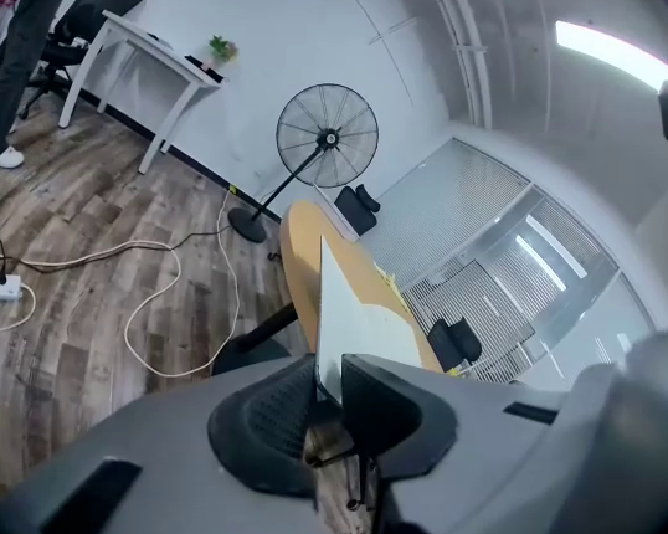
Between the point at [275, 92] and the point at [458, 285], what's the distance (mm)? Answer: about 2236 mm
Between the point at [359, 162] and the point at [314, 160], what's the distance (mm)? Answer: about 347 mm
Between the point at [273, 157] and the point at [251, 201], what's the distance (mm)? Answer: about 525 mm
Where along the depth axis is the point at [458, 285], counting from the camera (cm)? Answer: about 139.2 cm
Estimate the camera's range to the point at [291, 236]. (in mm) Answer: about 290 mm
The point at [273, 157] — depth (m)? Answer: about 1.589 m
